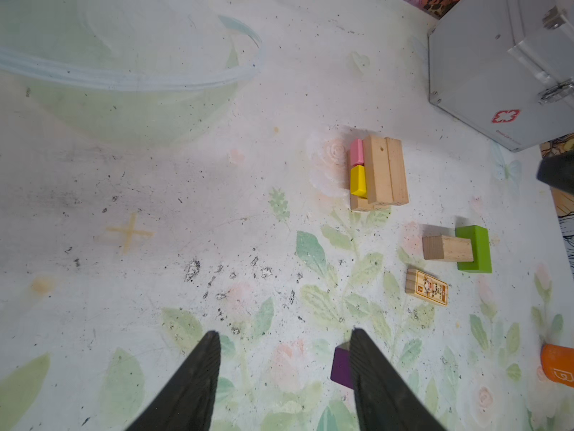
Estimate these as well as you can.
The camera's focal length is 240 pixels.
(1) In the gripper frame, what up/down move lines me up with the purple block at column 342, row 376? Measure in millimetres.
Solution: Move 165 mm down.
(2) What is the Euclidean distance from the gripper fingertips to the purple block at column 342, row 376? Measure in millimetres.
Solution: About 195 mm straight-line.
